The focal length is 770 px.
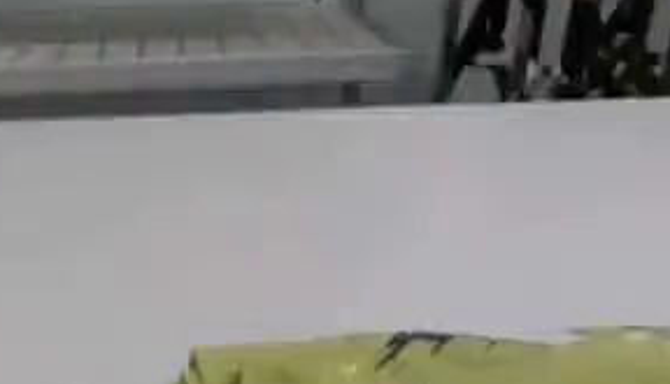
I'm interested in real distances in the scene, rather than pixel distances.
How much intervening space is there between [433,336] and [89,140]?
32.9cm

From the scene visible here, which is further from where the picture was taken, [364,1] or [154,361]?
[364,1]

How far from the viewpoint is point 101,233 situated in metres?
0.403

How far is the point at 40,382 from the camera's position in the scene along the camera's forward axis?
28.0 cm

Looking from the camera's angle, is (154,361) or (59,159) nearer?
(154,361)

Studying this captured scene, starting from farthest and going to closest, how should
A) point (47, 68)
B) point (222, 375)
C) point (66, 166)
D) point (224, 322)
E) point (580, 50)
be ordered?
point (580, 50) → point (47, 68) → point (66, 166) → point (224, 322) → point (222, 375)

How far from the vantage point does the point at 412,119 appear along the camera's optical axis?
605 mm

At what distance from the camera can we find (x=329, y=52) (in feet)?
3.548

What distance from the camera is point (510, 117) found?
619 mm

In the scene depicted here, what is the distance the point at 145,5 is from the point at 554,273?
3.577 ft

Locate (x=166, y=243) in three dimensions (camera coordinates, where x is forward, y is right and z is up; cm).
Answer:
(39.6, -8.9, -2.7)

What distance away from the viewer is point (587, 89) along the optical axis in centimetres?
118.1

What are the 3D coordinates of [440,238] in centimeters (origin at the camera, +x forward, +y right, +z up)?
(42.1, 5.3, -2.5)

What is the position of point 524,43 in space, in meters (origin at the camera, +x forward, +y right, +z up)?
(1.215, 0.271, 0.219)

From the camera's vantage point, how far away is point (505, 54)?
4.151 ft

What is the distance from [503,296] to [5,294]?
0.754ft

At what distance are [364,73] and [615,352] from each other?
2.643 ft

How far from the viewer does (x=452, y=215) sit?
45.1cm

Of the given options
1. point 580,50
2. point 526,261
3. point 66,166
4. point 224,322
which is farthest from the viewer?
point 580,50

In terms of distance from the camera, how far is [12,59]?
1.017 meters

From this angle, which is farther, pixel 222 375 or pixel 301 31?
pixel 301 31

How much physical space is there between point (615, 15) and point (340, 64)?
496mm

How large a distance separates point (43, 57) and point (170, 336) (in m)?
0.831
